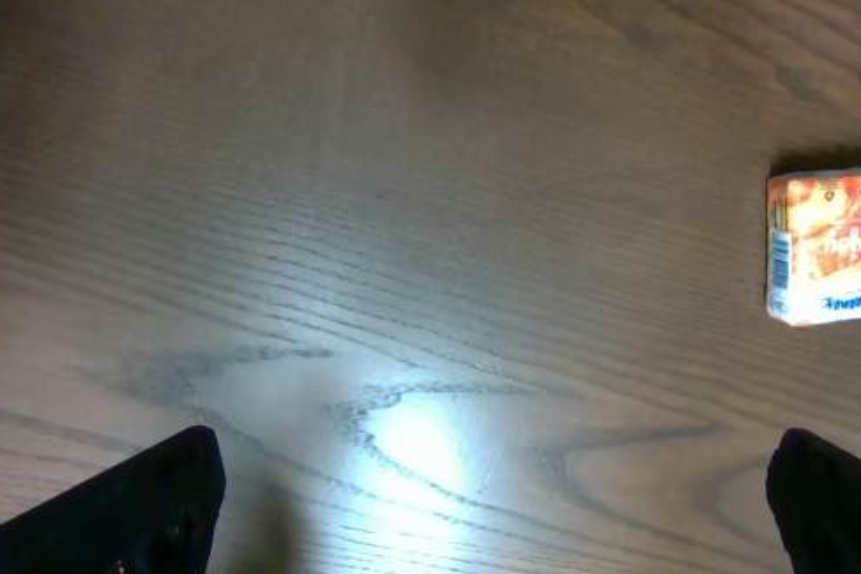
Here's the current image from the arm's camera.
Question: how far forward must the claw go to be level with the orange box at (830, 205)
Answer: 187 millimetres

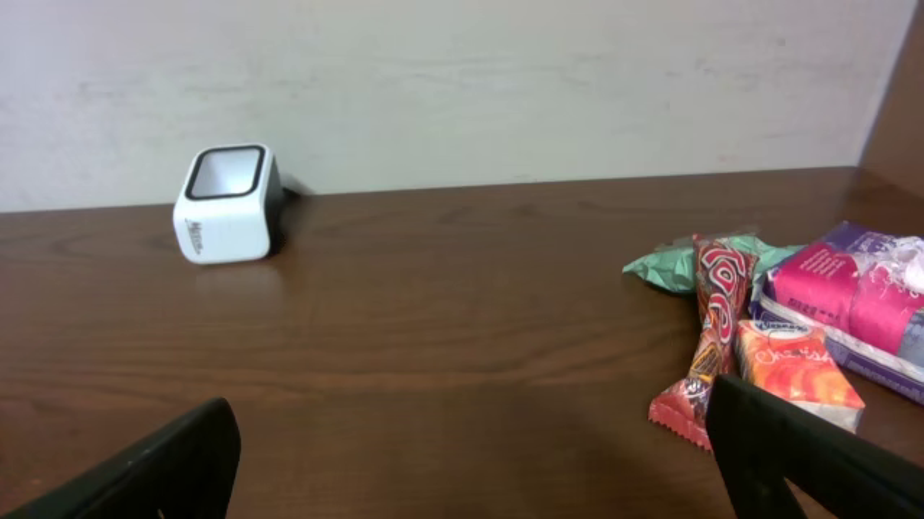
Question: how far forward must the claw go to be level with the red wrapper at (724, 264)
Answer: 238 millimetres

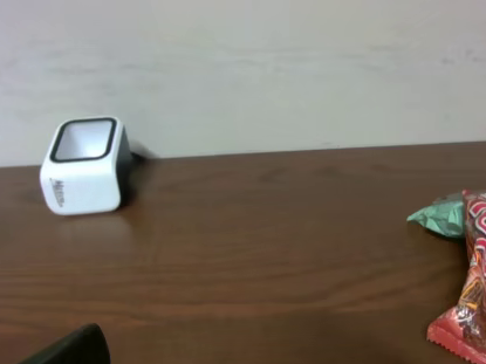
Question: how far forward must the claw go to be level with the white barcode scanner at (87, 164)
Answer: 338 millimetres

